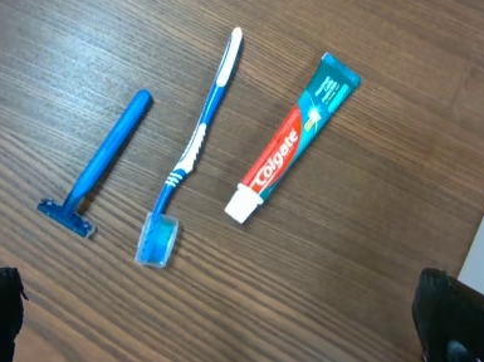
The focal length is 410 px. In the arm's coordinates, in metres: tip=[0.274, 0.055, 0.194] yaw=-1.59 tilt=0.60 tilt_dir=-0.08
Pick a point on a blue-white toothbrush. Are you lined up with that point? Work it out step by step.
Blue-white toothbrush: pixel (160, 230)
Spot straight below the gripper: (206, 230)
Offset right in the picture ≈ -0.033 m
Offset up in the picture ≈ 0.000 m
Picture right, in the arm's axes = (cos(yaw), sin(yaw)) = (cos(-1.59), sin(-1.59)) = (-0.019, -1.000)
Picture up, in the arm's axes = (-sin(yaw), cos(yaw)) = (1.000, -0.019)
Move = offset right × picture right + offset up × picture up = -0.033 × (-0.019, -1.000) + 0.000 × (1.000, -0.019) = (0.001, 0.033) m
Goal = tip + move = (0.274, 0.055) + (0.001, 0.033) = (0.275, 0.088) m
Distance to move = √(0.001² + 0.033²) = 0.033 m
Lined up (within 0.02 m)? 0.033 ≥ 0.02, so no
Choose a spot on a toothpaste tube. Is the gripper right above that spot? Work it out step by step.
Toothpaste tube: pixel (333, 84)
Spot straight below the gripper: (206, 230)
Offset right in the picture ≈ 0.094 m
Offset up in the picture ≈ 0.110 m
Picture right, in the arm's axes = (cos(yaw), sin(yaw)) = (cos(-1.59), sin(-1.59)) = (-0.019, -1.000)
Picture up, in the arm's axes = (-sin(yaw), cos(yaw)) = (1.000, -0.019)
Move = offset right × picture right + offset up × picture up = 0.094 × (-0.019, -1.000) + 0.110 × (1.000, -0.019) = (0.108, -0.096) m
Goal = tip + move = (0.274, 0.055) + (0.108, -0.096) = (0.382, -0.041) m
Distance to move = √(0.108² + (-0.096)²) = 0.144 m
Lined up (within 0.02 m)? 0.144 ≥ 0.02, so no
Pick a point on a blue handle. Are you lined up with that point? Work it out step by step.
Blue handle: pixel (132, 116)
Spot straight below the gripper: (206, 230)
Offset right in the picture ≈ -0.056 m
Offset up in the picture ≈ 0.082 m
Picture right, in the arm's axes = (cos(yaw), sin(yaw)) = (cos(-1.59), sin(-1.59)) = (-0.019, -1.000)
Picture up, in the arm's axes = (-sin(yaw), cos(yaw)) = (1.000, -0.019)
Move = offset right × picture right + offset up × picture up = -0.056 × (-0.019, -1.000) + 0.082 × (1.000, -0.019) = (0.083, 0.054) m
Goal = tip + move = (0.274, 0.055) + (0.083, 0.054) = (0.357, 0.109) m
Distance to move = √(0.083² + 0.054²) = 0.099 m
Lined up (within 0.02 m)? 0.099 ≥ 0.02, so no
